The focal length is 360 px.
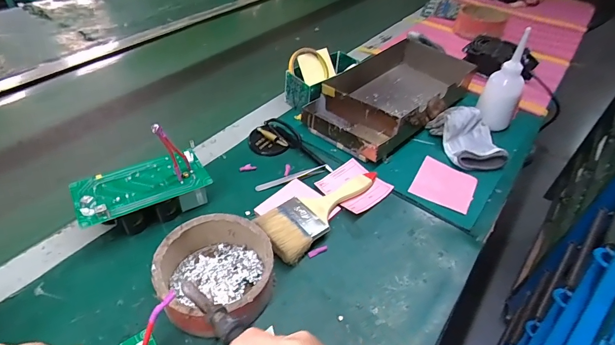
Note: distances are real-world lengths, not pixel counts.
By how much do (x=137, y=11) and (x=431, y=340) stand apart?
1063 millimetres

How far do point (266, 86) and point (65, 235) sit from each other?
1.473ft

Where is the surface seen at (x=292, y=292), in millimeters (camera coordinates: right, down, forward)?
(-17, 138, 418)

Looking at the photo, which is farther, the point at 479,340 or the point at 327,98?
the point at 479,340

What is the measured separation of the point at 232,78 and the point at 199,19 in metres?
0.299

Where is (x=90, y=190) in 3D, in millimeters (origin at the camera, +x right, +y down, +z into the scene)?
(-261, 22, 438)

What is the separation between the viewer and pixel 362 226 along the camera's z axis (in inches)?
19.25

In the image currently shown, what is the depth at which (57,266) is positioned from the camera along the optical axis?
0.427 meters

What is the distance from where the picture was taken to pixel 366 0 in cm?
114.7

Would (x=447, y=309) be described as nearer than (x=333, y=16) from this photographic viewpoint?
Yes

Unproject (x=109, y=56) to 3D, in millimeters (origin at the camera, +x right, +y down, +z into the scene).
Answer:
(-448, -262, 822)

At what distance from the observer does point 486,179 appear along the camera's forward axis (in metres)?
0.547

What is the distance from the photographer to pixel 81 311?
1.280 ft

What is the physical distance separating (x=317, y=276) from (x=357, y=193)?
0.477ft

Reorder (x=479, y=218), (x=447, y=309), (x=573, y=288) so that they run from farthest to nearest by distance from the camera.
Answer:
(x=573, y=288), (x=479, y=218), (x=447, y=309)

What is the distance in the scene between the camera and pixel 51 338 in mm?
367

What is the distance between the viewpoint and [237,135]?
1.996 ft

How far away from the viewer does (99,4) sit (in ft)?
3.357

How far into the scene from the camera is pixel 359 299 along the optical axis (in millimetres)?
414

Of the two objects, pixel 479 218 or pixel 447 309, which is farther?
pixel 479 218

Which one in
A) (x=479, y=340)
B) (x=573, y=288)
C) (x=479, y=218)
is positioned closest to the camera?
(x=479, y=218)

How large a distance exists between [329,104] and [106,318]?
44.8 centimetres

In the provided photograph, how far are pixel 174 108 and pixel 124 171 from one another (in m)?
0.276
